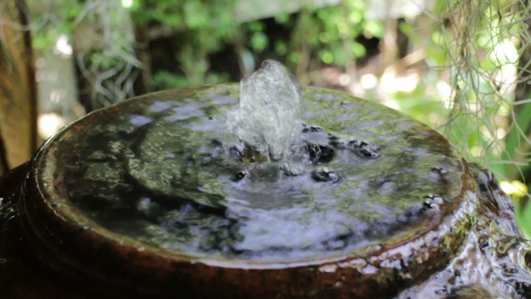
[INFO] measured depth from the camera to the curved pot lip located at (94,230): 64.6 centimeters
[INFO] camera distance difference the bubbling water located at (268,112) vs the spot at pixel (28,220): 16.7 centimeters
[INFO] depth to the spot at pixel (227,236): 65.6 centimeters
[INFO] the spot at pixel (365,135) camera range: 84.0 centimeters
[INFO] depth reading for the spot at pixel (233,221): 67.7 centimeters
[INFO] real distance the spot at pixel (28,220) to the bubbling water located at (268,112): 27.6 centimeters
